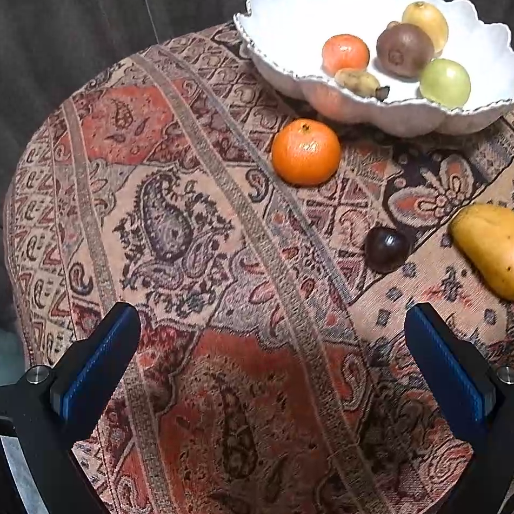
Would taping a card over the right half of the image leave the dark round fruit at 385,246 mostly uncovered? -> no
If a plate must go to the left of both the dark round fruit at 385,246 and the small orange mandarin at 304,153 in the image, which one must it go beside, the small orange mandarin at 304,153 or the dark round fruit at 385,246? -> the small orange mandarin
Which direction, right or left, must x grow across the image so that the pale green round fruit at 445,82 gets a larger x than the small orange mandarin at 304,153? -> right
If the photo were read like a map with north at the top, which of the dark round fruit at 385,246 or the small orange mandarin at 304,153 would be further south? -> the dark round fruit
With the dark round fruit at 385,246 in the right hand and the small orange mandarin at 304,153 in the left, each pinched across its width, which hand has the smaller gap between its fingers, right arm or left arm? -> right arm
